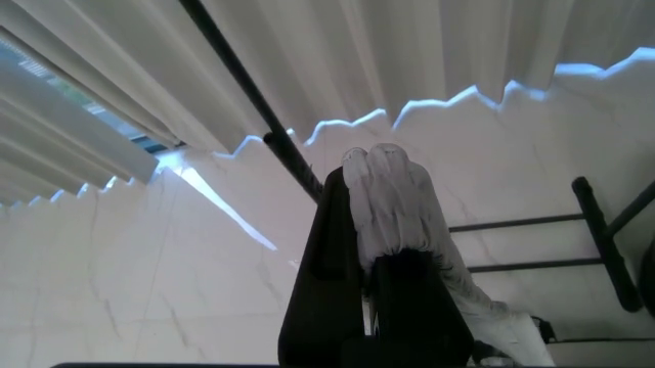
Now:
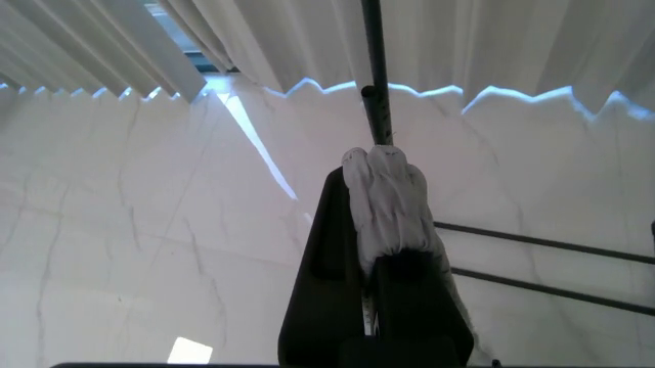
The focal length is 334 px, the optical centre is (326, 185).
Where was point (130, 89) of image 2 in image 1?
[87, 185]
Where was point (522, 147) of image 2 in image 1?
[450, 147]
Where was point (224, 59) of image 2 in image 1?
[169, 136]
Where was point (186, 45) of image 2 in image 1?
[131, 132]
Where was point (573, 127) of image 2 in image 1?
[487, 118]
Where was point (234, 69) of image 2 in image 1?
[181, 142]
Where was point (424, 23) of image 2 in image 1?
[332, 64]
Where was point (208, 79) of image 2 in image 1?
[159, 157]
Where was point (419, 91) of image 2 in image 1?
[350, 121]
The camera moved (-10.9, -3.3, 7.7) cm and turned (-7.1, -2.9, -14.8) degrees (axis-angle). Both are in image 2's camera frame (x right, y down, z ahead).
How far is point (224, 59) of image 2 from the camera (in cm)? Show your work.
Same point in image 1: (169, 136)
Lens distortion: small
Without the rotation = (169, 136) rotated by (7.1, 2.9, 14.8) degrees = (207, 57)
Disparity in x = 207 - 224 = -17 px
Pixels from centre = 207 - 326 = -119 px
Depth = (focal length * move right - pixels from centre * move ahead) / disparity = (334 * (-10.9) - (-119) * 7.7) / (-17) = (-3640.6 - (-916.3)) / (-17) = -2724.3 / (-17) = 160.3 cm
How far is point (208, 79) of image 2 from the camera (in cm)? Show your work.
Same point in image 1: (159, 157)
Lens distortion: small
Without the rotation = (159, 157) rotated by (7.1, 2.9, 14.8) degrees = (193, 76)
Disparity in x = 193 - 208 = -15 px
Pixels from centre = 193 - 326 = -133 px
Depth = (focal length * move right - pixels from centre * move ahead) / disparity = (334 * (-10.9) - (-133) * 7.7) / (-15) = (-3640.6 - (-1024.1)) / (-15) = -2616.5 / (-15) = 174.4 cm
